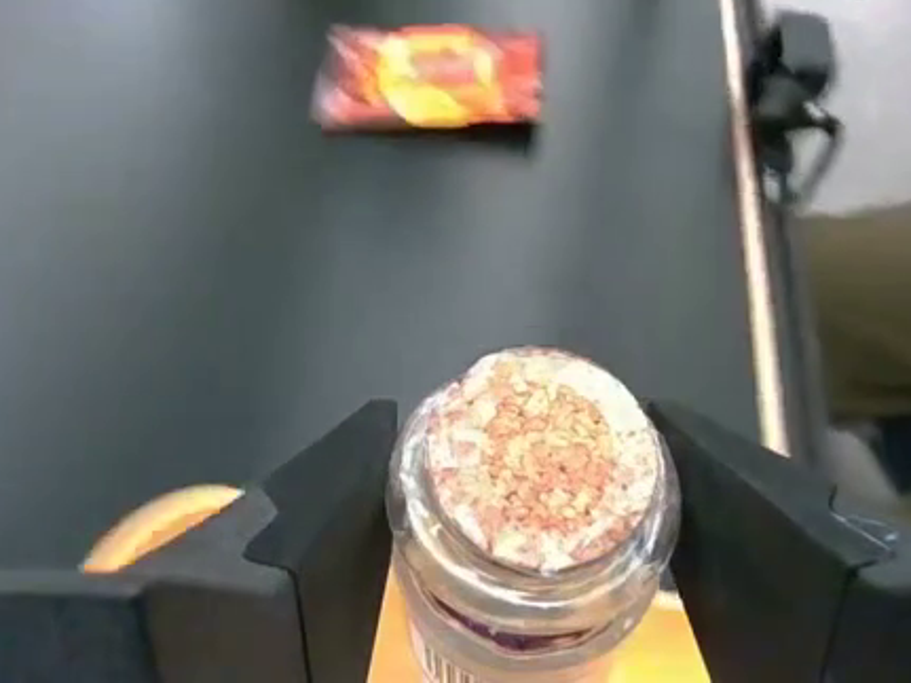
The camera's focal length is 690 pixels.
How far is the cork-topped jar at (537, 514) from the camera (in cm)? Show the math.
Actual size ≈ 3.6 cm
Opposite edges: (389, 514), (677, 514)
Size in pixels = 677 - 389 = 288 px
Distance = focal length × actual size / size in pixels = 690 × 3.6 / 288 = 8.6 cm
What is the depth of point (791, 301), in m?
0.33
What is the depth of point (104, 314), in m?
0.32
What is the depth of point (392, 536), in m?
0.09
